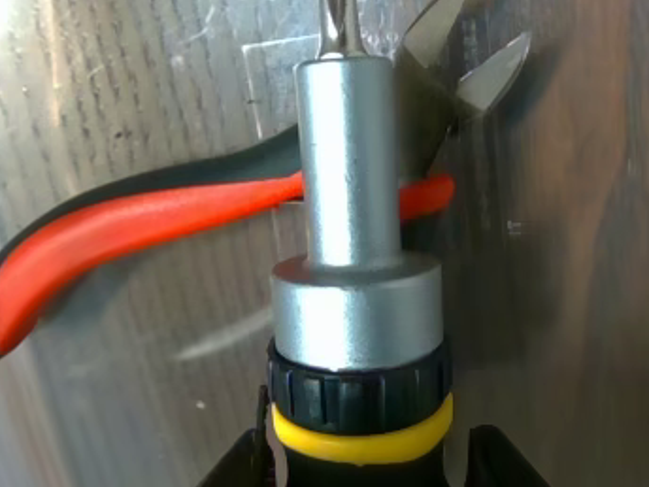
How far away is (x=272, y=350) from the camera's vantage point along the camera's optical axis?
86 mm

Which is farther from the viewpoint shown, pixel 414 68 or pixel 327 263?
pixel 414 68

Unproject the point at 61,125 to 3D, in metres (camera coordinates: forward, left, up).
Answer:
(0.117, 0.049, 0.022)

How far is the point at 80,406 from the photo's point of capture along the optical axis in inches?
5.25

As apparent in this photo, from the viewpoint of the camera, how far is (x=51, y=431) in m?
0.136

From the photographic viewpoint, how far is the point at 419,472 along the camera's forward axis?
77 millimetres

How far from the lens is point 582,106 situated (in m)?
0.102

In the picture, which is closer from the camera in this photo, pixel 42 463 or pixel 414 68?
pixel 414 68

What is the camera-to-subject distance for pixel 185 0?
0.108 meters

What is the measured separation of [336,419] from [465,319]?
4.8cm

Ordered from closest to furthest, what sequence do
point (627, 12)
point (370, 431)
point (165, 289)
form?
point (370, 431) < point (627, 12) < point (165, 289)

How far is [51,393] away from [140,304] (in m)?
0.030

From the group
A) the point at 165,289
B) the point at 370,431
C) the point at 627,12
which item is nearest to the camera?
the point at 370,431

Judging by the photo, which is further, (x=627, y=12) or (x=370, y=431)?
(x=627, y=12)

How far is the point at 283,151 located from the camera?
0.321ft

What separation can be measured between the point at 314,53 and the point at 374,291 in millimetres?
50

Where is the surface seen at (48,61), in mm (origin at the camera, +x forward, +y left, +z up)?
(114, 50, 33)

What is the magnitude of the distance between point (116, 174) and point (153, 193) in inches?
0.87

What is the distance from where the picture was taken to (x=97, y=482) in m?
0.138

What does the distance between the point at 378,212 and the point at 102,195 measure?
0.051 m

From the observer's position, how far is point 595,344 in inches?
4.46

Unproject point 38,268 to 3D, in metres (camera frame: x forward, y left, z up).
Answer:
(0.107, 0.048, -0.004)
